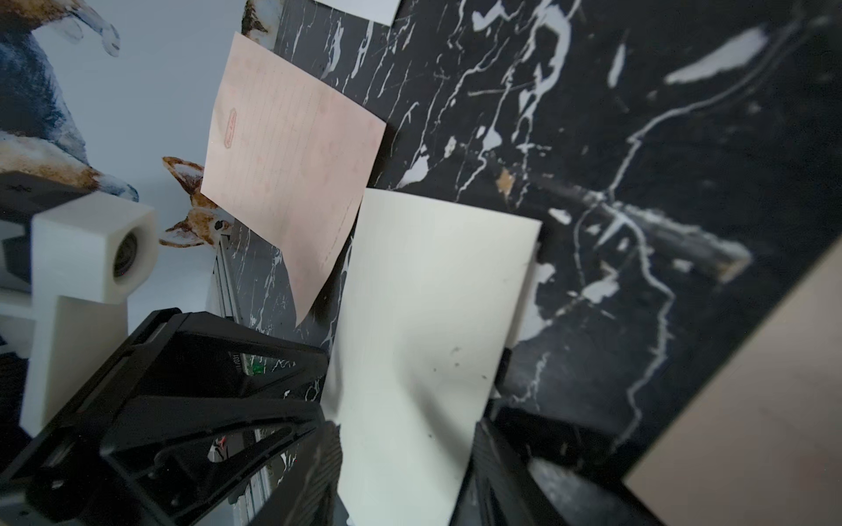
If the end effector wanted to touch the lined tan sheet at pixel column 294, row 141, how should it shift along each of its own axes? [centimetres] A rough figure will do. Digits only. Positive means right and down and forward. [-9, -7, 19]
